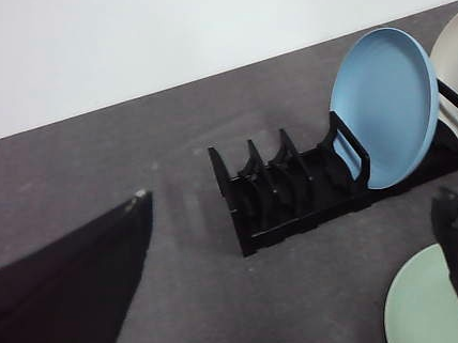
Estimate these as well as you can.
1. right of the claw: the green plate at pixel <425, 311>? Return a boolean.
True
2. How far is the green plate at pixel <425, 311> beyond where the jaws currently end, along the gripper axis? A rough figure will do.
27 cm.
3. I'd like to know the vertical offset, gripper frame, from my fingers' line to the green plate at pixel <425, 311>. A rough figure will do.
29 cm down.
